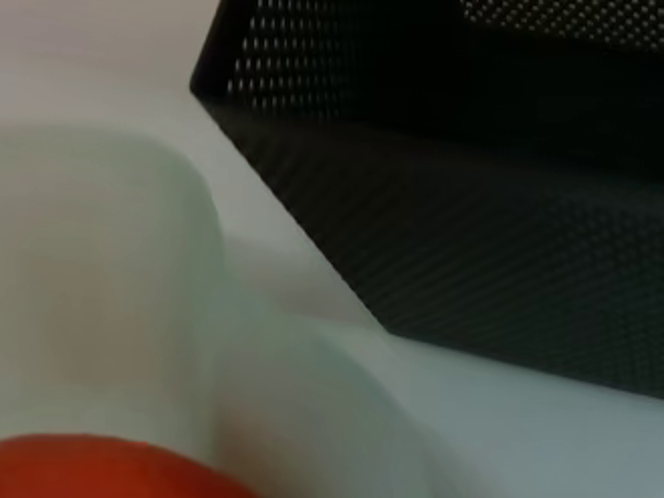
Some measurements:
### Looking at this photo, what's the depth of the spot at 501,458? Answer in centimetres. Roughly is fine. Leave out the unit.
24

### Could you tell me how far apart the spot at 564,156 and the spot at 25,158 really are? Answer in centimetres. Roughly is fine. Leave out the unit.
11

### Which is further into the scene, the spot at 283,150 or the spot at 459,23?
spot at 459,23

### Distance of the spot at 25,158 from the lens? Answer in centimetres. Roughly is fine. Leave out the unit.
24

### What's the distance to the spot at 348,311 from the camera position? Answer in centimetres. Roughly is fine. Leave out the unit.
26

